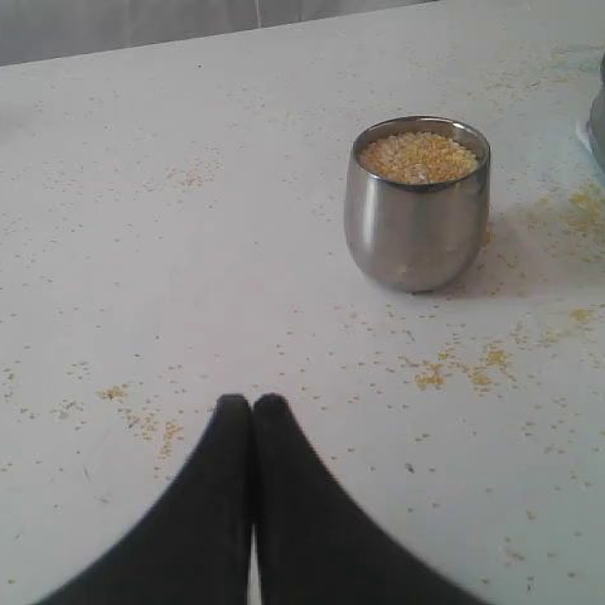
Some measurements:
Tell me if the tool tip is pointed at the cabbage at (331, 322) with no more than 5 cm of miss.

Not in the image.

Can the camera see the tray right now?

Nope.

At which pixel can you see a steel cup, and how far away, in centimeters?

(417, 201), 29.0 cm

